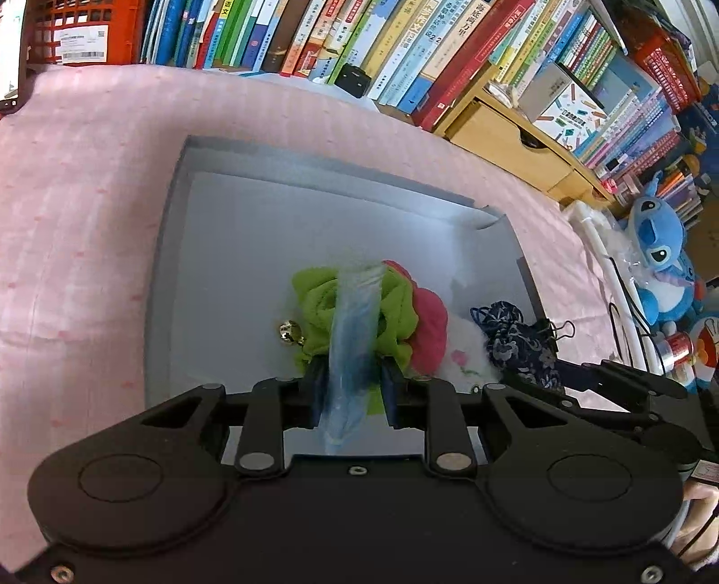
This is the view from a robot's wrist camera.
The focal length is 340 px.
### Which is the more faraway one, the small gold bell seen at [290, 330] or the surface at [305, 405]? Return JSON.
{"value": "small gold bell seen at [290, 330]"}

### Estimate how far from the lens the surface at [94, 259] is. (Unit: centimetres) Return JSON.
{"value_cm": 15.0}

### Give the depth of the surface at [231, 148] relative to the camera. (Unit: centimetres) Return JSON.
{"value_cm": 20.0}

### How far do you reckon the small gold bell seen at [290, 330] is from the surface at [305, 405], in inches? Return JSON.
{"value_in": 3.6}

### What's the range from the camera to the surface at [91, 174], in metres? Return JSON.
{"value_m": 0.167}

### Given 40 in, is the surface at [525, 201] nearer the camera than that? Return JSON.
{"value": true}

